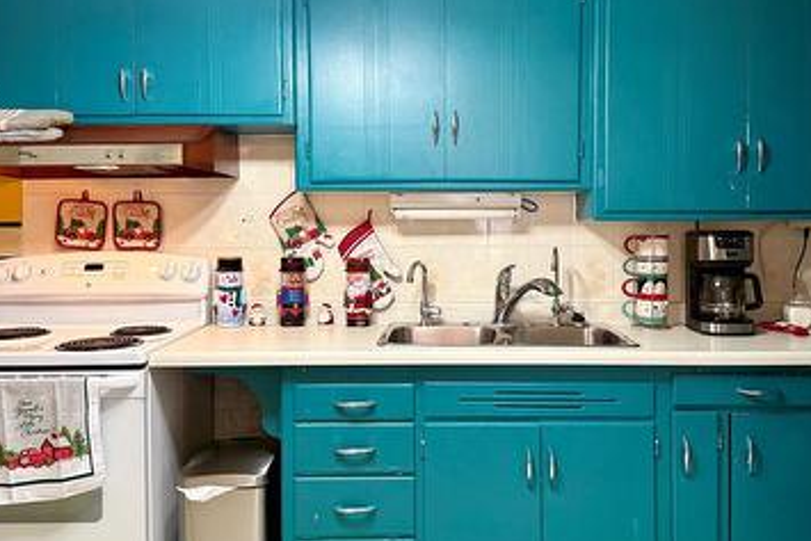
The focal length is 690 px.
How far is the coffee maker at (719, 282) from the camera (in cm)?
239.8
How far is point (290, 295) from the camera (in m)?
2.525
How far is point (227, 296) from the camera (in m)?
2.500
